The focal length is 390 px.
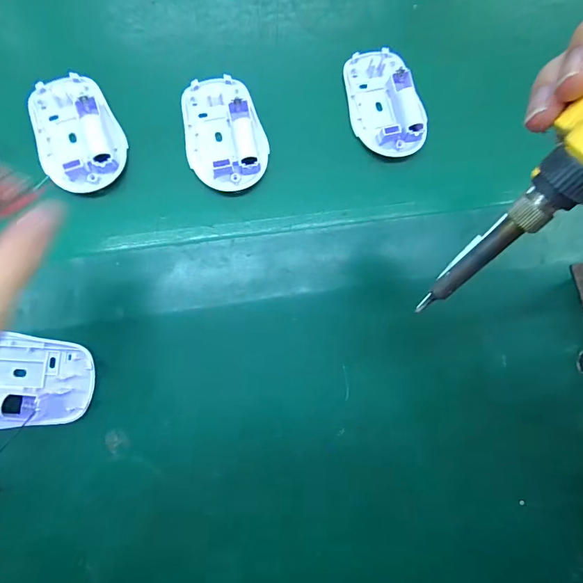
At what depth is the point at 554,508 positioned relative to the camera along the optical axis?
0.30 meters

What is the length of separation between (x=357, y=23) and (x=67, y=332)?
0.34m

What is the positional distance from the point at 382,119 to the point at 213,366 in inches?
9.51

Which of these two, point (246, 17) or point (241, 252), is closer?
point (241, 252)

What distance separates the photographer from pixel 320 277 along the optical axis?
0.29 metres

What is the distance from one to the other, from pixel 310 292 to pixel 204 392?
107 millimetres

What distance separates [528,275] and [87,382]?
34.2cm

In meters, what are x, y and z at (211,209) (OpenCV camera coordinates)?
(-0.063, -0.064, 0.304)

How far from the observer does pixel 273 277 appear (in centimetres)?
29.4

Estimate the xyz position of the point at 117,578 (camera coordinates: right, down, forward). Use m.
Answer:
(-0.115, 0.190, 0.258)

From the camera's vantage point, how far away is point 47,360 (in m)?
0.27

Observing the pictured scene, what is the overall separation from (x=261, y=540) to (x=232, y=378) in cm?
11.1

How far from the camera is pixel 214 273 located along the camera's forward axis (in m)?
0.29

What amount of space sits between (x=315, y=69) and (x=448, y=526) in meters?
0.37

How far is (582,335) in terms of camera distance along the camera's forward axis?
1.011 feet

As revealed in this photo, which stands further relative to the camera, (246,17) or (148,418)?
(246,17)

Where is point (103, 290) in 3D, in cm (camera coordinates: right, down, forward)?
(-13.5, -0.1, 28.0)

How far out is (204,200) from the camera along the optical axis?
304 millimetres

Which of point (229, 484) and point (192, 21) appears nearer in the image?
point (229, 484)

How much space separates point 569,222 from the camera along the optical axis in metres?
0.31

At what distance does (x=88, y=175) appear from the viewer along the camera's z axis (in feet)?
0.95
